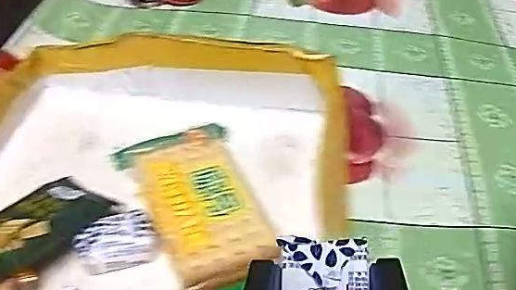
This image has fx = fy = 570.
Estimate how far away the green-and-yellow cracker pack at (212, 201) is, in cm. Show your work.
Physical size ~ 4.7 cm
Edge pixels: (155, 228), (248, 185)
Apparent size = sqrt((248 - 155)**2 + (228 - 185)**2) = 102 px
Distance = focal length * physical size / apparent size = 570 * 4.7 / 102 = 26.3 cm
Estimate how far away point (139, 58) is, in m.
0.320
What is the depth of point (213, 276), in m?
0.224
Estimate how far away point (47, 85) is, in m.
0.328
